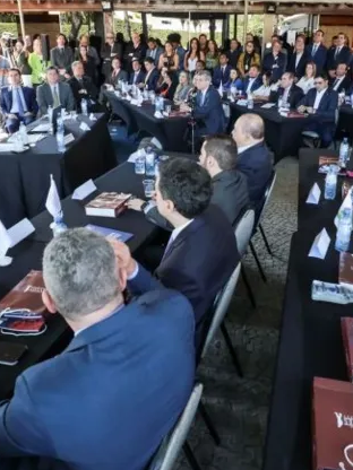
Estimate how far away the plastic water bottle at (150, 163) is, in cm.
341.4
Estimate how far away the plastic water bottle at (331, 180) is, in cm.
289.1
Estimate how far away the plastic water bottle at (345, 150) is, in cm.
351.0
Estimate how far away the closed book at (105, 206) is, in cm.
272.7
